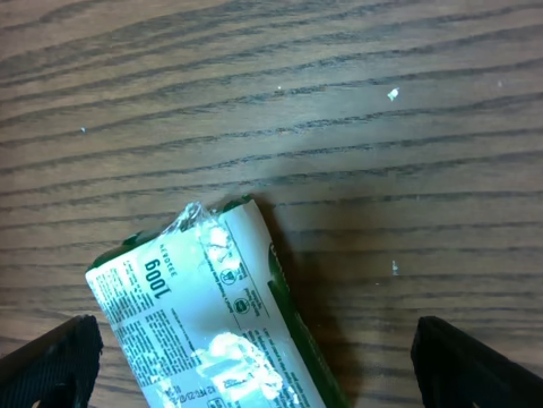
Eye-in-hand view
The packet is on the left or the right of the end effector?
left
